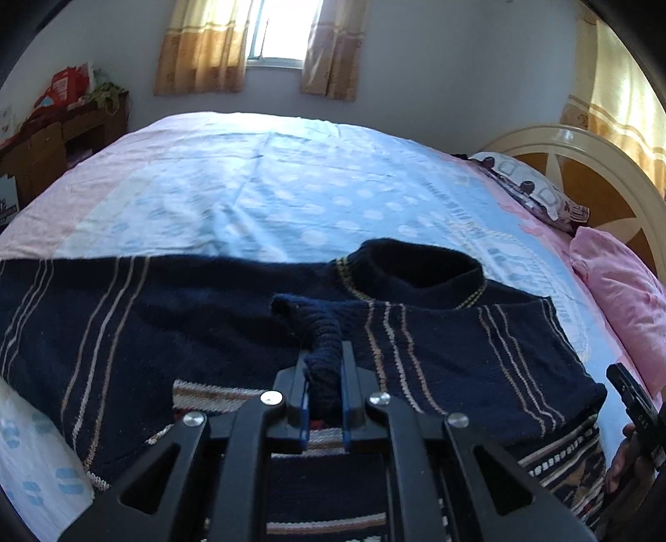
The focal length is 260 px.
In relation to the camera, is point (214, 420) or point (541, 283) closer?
point (214, 420)

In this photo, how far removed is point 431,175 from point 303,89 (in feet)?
4.829

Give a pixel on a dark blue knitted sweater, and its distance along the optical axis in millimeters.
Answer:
(208,333), 169 millimeters

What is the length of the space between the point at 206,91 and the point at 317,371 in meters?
2.124

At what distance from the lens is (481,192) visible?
657 millimetres

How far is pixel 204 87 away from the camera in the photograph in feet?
4.312

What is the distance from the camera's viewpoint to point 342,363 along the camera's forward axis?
106 millimetres

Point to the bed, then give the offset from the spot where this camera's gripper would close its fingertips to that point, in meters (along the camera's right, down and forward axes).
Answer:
[270, 187], offset (-0.087, -0.187, 0.248)

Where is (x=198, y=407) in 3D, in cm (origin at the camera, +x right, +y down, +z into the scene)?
(-7.9, 7.7, 13.0)

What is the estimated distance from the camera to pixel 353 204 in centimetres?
38.2

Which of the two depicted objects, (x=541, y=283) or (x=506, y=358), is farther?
(x=541, y=283)

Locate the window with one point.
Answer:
(275,29)

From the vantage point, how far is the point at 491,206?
0.590m

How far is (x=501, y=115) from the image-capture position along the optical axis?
3.729ft

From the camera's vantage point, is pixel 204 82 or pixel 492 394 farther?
pixel 204 82

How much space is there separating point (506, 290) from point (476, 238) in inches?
6.64

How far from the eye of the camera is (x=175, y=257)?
205 mm

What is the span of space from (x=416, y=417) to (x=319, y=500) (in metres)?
0.095

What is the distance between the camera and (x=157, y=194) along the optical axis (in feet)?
1.044

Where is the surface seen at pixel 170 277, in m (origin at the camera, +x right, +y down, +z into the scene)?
(-0.137, -0.006, 0.196)
